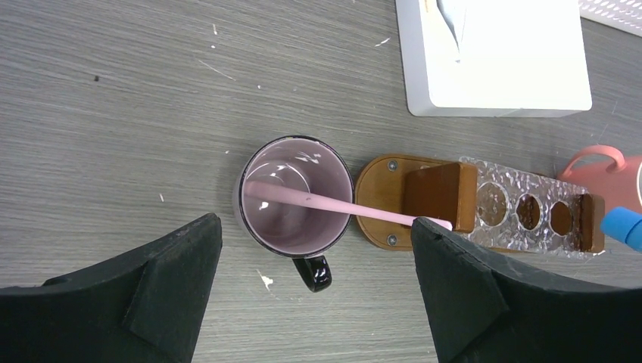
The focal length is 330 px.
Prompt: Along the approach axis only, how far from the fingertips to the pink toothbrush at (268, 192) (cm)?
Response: About 8.7 cm along the axis.

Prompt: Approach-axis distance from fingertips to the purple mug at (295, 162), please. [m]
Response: Something like 0.110 m.

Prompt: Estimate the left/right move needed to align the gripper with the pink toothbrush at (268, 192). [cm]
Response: About 4.1 cm to the left, I think.

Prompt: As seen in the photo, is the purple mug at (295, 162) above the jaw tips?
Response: Yes.

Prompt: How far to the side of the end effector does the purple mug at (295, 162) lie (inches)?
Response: Close to 0.7 in to the left.

